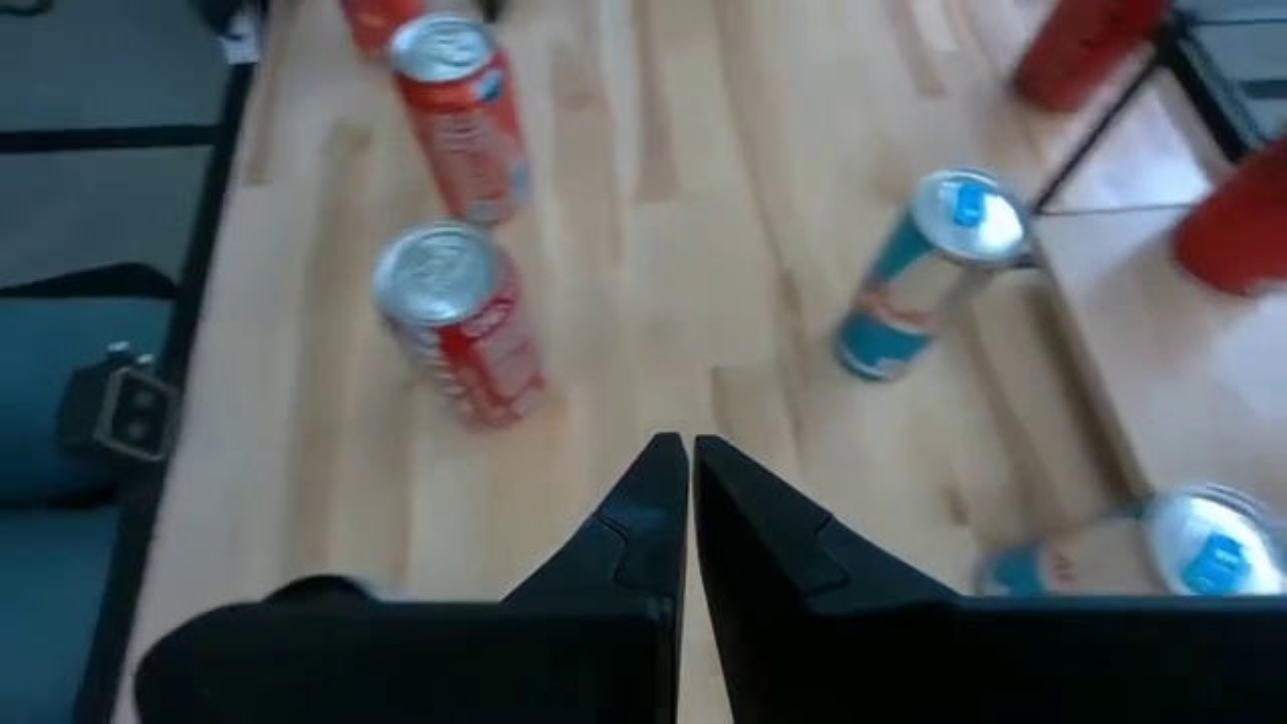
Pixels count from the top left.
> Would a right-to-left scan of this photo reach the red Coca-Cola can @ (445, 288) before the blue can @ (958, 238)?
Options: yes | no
no
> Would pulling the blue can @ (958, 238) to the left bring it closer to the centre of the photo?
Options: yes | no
yes
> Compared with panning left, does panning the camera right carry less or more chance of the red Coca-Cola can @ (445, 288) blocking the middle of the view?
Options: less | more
less
